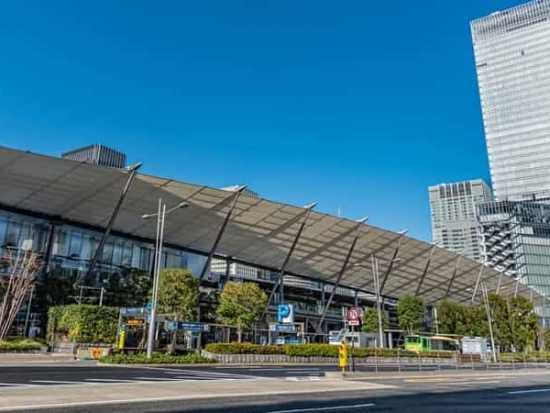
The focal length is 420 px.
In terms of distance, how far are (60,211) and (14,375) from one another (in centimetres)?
3178

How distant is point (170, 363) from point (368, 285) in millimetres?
58151

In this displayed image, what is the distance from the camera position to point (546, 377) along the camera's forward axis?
26542mm

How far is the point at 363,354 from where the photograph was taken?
34.4m

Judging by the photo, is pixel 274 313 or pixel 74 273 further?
pixel 274 313

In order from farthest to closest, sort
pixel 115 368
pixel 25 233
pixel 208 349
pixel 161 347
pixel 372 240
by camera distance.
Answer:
pixel 372 240
pixel 25 233
pixel 161 347
pixel 208 349
pixel 115 368

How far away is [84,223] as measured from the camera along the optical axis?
1845 inches

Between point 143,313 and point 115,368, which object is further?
point 143,313

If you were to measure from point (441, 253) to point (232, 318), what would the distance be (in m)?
36.3

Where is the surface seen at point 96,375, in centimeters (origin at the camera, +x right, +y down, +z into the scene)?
(-683, 648, 1581)

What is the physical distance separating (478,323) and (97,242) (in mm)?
53194

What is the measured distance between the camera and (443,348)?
52.4 m

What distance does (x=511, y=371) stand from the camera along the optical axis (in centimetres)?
3147

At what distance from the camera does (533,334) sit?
64.6 m

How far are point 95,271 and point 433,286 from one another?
56744 millimetres

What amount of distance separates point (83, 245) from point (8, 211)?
28.7ft

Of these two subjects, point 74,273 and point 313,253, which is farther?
point 313,253

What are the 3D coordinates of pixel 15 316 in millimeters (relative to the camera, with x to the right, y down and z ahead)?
(-22423, 9468, 35158)

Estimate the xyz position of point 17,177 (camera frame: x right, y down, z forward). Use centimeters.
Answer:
(-2169, -243, 3440)

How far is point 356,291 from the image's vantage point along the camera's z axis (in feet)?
257

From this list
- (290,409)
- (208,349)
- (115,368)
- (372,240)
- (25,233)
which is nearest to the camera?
(290,409)

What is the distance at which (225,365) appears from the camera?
84.6 feet

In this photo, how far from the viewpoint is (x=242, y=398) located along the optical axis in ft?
36.0
